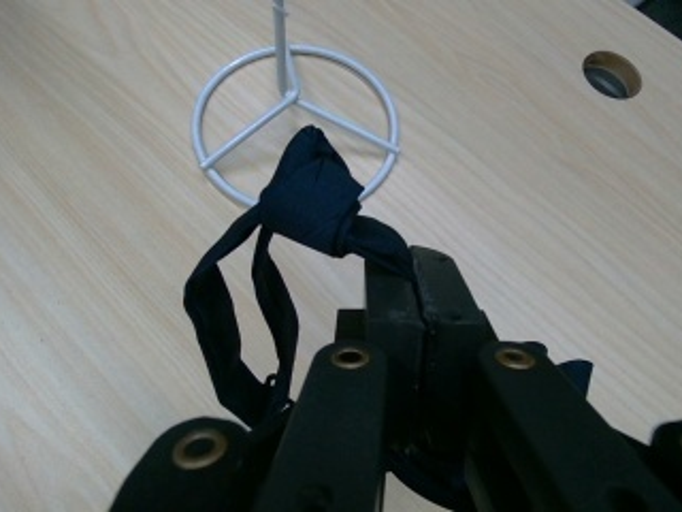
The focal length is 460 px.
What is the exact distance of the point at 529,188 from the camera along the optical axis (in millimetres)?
312

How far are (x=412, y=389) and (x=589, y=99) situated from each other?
13.76 inches

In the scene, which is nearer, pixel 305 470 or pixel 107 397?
pixel 305 470

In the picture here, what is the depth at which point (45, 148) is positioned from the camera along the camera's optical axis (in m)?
0.295

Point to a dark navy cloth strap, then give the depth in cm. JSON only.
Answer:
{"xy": [301, 214], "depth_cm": 9.7}

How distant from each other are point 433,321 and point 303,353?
18.5 centimetres

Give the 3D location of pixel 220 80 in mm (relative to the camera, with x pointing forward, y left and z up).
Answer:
(323, 83, 121)

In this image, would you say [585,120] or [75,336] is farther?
[585,120]

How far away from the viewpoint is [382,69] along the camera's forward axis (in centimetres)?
34.1

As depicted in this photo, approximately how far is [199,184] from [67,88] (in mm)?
115

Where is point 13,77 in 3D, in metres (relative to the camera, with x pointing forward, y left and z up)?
(0.313, 0.215, 0.117)

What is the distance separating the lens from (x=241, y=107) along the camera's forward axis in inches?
12.53

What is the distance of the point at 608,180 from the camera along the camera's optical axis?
32.0 centimetres

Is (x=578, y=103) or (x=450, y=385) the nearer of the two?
(x=450, y=385)

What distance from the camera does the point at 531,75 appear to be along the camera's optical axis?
0.351 metres

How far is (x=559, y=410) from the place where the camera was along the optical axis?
0.197ft

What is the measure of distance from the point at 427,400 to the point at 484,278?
0.214 metres

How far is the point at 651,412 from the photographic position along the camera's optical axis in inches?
10.23
